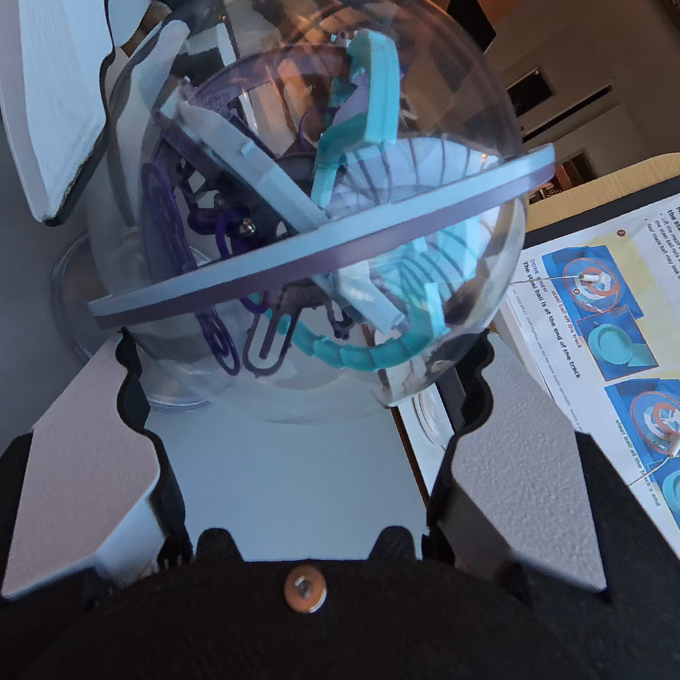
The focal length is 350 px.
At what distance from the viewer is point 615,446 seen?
0.32 m

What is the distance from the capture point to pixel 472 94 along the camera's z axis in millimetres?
95

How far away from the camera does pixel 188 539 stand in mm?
154

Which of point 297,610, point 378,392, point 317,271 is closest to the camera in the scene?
point 297,610

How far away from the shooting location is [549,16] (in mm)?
4121

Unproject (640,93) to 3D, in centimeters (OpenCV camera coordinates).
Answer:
(291.7, -240.9, 375.7)

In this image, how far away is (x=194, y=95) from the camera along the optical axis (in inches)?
3.29

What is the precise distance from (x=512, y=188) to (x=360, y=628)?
3.38 inches

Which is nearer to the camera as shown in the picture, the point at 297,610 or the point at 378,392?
the point at 297,610

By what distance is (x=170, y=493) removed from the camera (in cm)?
6.9

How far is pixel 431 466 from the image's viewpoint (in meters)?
0.42

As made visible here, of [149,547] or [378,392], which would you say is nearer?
[149,547]

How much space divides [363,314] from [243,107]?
0.186 ft

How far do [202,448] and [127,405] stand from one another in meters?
0.10

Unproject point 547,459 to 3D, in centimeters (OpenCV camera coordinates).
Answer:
(4.3, 2.5, 7.7)

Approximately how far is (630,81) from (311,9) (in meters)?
5.30

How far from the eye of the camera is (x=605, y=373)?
33.2 cm

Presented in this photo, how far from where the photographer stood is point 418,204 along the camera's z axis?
0.07m

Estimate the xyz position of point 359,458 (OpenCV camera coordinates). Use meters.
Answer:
(0.015, 0.103, 0.302)

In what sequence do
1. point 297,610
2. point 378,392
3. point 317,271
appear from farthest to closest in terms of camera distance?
1. point 378,392
2. point 317,271
3. point 297,610

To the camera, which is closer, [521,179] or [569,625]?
[569,625]

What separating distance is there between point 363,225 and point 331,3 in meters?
0.07

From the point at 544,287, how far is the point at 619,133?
480.0cm
